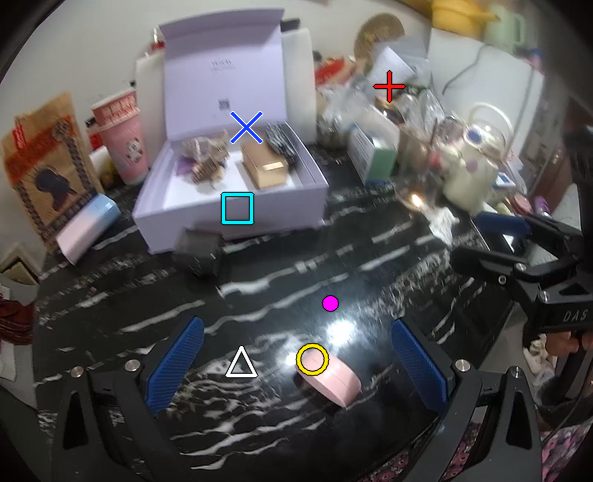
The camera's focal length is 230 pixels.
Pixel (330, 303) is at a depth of 8 inches.
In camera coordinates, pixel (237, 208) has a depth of 9 inches.
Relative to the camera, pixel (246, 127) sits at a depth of 14 inches.
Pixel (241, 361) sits 7 inches from the camera.
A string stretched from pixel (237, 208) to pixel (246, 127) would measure 9 inches.
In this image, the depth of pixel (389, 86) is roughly 15 inches.
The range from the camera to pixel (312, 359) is 6 inches.
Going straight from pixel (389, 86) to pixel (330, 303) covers 20 inches.
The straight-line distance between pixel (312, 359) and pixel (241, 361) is 3 inches.
